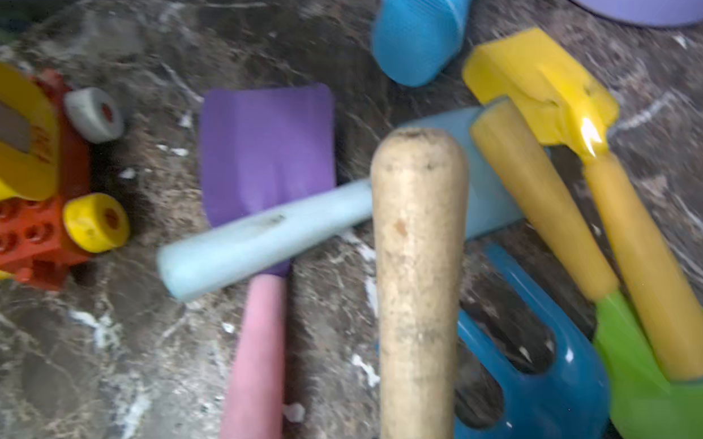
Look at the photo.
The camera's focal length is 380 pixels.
deeper object, the spot at (453, 311) vs the spot at (227, 331): The spot at (227, 331)
camera-to-blue trowel at (493, 189) distance: 7.3 inches
the spot at (381, 231) depth estimate: 2.4 inches
measured depth of the spot at (544, 102): 7.3 inches
depth reading for the spot at (322, 138): 8.3 inches
distance camera to the spot at (381, 84): 9.5 inches
the spot at (260, 60) camera range: 10.3 inches
